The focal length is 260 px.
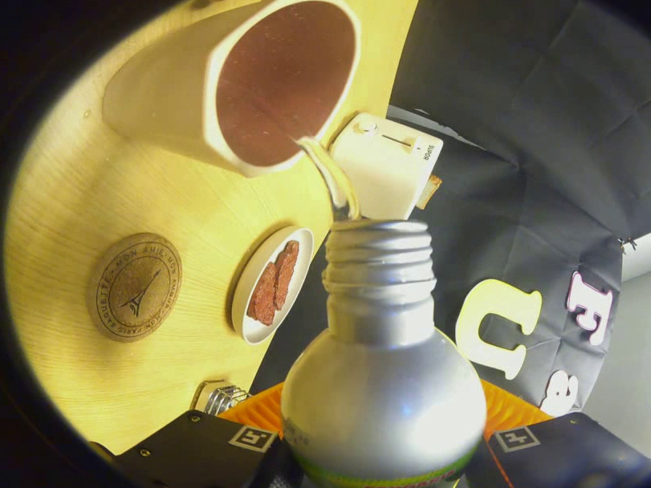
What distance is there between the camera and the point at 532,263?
682mm

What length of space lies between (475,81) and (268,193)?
0.796 m

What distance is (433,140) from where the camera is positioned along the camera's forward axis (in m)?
0.332

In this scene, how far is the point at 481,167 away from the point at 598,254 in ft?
2.460

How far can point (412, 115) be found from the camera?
83.7 cm

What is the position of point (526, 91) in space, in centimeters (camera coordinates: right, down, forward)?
(57.2, -59.5, 50.9)

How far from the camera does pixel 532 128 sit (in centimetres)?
61.2

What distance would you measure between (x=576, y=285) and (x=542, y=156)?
60.2 centimetres

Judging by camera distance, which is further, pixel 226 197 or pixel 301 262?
pixel 301 262

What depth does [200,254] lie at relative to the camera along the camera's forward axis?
0.729 feet

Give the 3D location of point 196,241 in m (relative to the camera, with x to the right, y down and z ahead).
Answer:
(-0.114, -0.005, 0.212)

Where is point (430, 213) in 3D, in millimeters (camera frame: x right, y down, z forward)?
(306, -108, 731)

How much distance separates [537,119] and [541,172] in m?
0.279

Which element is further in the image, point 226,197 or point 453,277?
point 453,277

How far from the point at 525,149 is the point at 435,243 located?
572 mm

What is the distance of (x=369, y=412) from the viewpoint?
5.7cm

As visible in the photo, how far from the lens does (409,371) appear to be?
0.209ft

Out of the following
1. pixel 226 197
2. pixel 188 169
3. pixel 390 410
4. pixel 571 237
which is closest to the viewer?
pixel 390 410

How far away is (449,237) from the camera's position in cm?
70.8

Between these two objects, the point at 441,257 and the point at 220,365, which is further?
the point at 441,257

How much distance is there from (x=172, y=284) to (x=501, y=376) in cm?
86.3

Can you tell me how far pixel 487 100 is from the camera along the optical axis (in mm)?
625

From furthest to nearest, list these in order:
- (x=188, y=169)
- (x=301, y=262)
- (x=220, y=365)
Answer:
(x=301, y=262)
(x=220, y=365)
(x=188, y=169)
